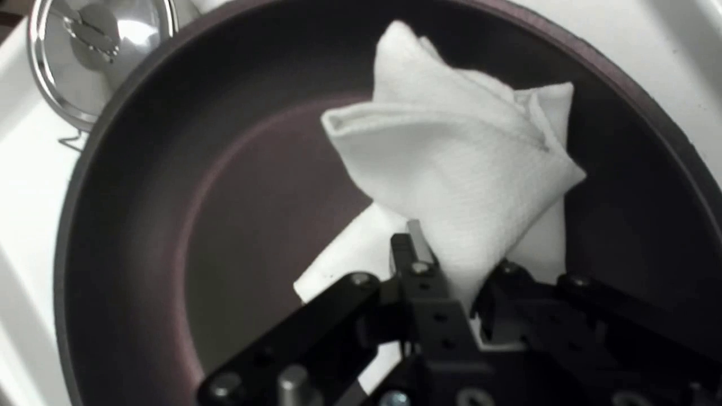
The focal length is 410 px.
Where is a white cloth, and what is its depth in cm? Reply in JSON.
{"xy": [452, 147], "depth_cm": 13.8}
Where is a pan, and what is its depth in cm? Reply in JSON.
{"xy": [214, 196], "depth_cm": 25.5}
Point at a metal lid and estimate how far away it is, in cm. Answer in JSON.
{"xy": [93, 37], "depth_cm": 22.8}
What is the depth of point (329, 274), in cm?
18.6
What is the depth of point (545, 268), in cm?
16.0
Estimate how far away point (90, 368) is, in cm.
24.0
